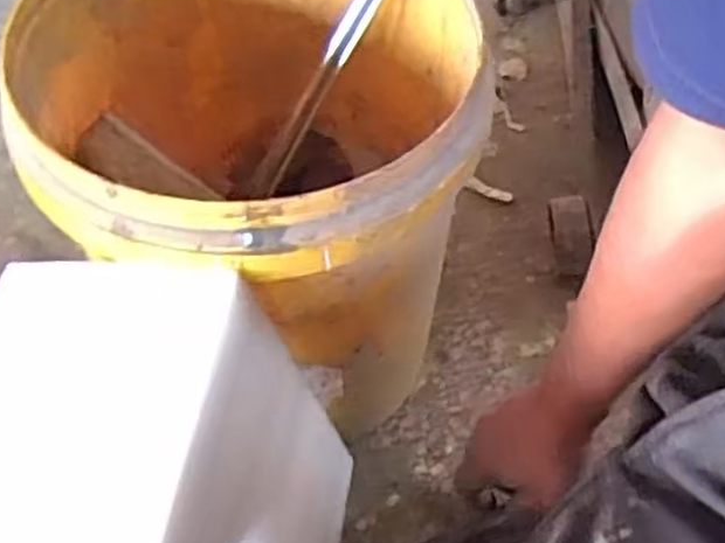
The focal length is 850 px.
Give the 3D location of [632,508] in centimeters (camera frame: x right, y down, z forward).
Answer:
(11.8, 10.2, 37.0)

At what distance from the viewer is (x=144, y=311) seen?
0.495 metres

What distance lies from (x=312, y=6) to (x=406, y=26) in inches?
3.44

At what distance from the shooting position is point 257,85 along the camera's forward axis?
77.2 cm

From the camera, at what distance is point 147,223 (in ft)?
1.551

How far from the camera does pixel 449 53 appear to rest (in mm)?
602

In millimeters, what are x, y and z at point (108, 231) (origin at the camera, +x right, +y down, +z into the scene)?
(-140, -23, 484)

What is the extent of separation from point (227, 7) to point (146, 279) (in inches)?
11.70

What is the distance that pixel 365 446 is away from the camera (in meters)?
0.766

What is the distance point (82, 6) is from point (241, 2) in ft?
0.443

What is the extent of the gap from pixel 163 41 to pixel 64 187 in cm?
24.3

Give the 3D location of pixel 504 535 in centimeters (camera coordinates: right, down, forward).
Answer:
(11.6, 21.2, 69.5)

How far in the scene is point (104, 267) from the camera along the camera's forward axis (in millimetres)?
508

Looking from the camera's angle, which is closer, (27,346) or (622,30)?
(27,346)

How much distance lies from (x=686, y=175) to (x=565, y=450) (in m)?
0.238

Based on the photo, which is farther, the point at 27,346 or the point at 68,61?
the point at 68,61

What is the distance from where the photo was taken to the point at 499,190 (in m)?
0.926

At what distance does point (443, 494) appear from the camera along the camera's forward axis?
0.742 metres

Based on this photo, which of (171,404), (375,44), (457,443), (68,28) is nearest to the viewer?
(171,404)

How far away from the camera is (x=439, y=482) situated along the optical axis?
749mm

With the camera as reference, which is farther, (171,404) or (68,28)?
(68,28)

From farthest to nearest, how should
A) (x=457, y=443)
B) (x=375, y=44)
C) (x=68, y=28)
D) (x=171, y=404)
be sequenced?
(x=457, y=443)
(x=375, y=44)
(x=68, y=28)
(x=171, y=404)

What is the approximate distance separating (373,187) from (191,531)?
8.19 inches
